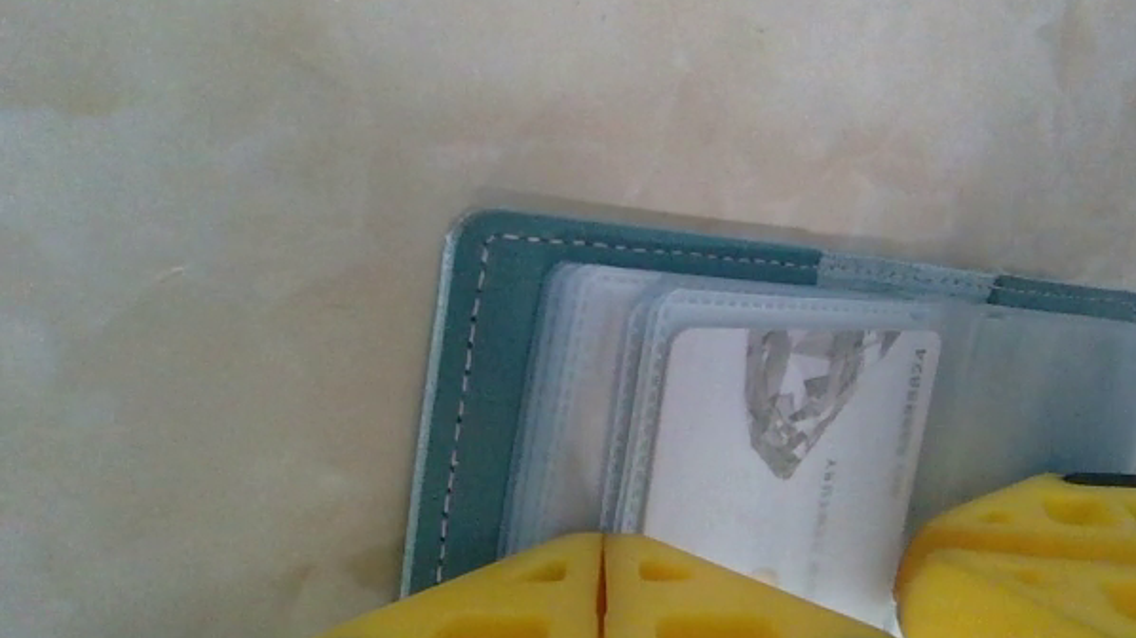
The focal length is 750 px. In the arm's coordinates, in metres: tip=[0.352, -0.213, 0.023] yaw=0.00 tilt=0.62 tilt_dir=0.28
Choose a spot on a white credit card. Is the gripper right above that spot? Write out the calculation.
White credit card: at (787, 443)
Going straight down, the gripper lands at: (556, 527)
Gap right in the image: about 0.030 m
Gap up in the image: about 0.010 m
Image right, in the arm's axes = (cos(yaw), sin(yaw)) = (cos(0.00), sin(0.00)) = (1.000, 0.000)
Image up, in the arm's axes = (-sin(yaw), cos(yaw)) = (0.000, 1.000)
Move = gap right * image right + gap up * image up = 0.030 * (1.000, 0.000) + 0.010 * (0.000, 1.000) = (0.030, 0.010) m
Target = tip + move = (0.352, -0.213) + (0.030, 0.010) = (0.382, -0.203) m
Length of the move = sqrt(0.030^2 + 0.010^2) = 0.032 m
Lined up (within 0.02 m)? 0.032 >= 0.02, so no
